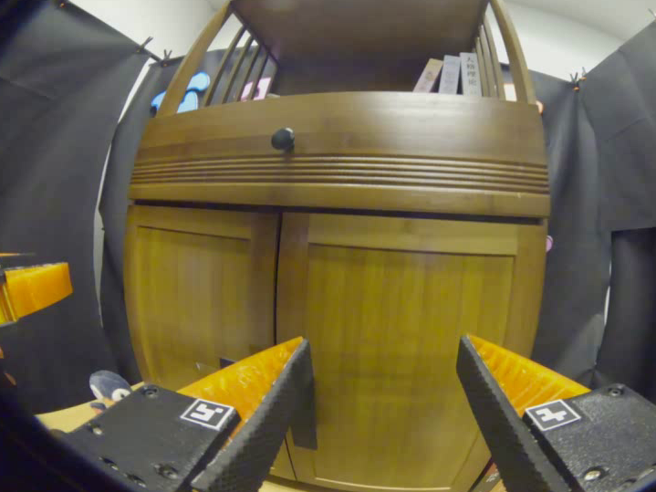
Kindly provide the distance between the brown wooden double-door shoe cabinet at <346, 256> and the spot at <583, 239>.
37.5 inches
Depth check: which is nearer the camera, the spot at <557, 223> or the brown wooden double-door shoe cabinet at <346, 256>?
the brown wooden double-door shoe cabinet at <346, 256>
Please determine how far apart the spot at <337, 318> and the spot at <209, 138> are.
11.6 inches
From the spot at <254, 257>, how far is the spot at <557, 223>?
37.7 inches
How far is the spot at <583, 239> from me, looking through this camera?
28.4 inches
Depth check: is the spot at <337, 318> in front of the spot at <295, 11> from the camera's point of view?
yes
